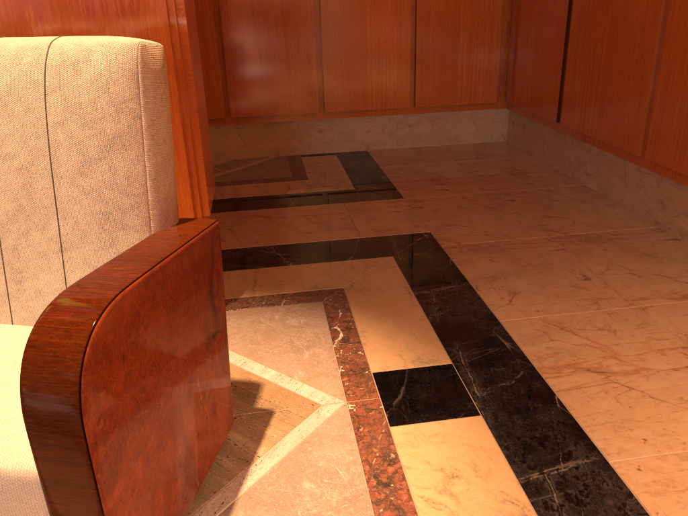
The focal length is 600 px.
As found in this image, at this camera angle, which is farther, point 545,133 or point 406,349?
point 545,133

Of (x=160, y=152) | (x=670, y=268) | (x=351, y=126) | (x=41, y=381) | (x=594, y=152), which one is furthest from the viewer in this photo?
(x=351, y=126)

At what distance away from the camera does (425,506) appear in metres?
1.28

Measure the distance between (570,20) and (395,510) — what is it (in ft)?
9.67

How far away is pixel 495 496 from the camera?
130 centimetres

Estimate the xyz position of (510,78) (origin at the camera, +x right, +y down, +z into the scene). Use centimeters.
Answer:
(114, -107, 407)

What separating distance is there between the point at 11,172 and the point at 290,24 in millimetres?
2856

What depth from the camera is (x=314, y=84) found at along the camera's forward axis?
13.0 feet

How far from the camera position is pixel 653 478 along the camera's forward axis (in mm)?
1336

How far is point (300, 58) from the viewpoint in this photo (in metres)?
3.88

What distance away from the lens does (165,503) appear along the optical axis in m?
1.13

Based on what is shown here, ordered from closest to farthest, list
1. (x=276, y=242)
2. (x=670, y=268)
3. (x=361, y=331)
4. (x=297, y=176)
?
(x=361, y=331) < (x=670, y=268) < (x=276, y=242) < (x=297, y=176)

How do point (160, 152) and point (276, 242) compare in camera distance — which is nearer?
point (160, 152)

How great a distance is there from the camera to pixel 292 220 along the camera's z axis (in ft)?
9.65

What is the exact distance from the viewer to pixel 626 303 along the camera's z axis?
208 cm

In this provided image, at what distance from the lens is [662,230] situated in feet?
8.78

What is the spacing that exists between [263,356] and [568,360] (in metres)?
0.92

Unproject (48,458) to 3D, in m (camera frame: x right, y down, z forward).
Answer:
(-0.45, 0.34, 0.90)

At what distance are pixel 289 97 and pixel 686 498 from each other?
10.7ft

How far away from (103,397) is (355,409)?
82cm

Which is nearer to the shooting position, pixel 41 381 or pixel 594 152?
pixel 41 381

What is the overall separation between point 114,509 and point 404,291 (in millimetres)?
1407

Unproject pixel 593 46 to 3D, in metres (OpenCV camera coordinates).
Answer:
(1.28, -0.96, 3.04)
